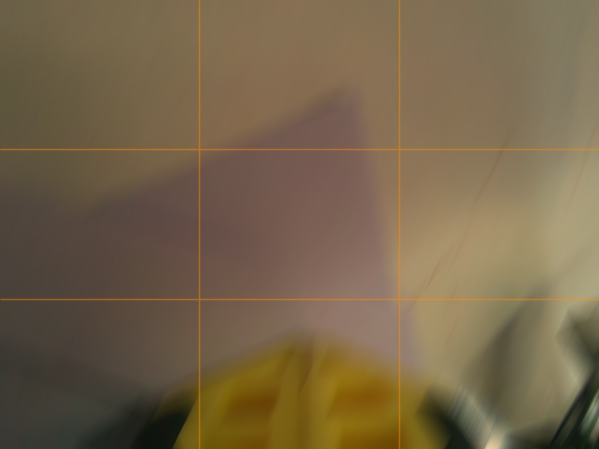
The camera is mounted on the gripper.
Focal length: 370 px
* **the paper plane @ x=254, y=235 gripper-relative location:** left by 11 millimetres; up by 36 millimetres; back by 0 millimetres
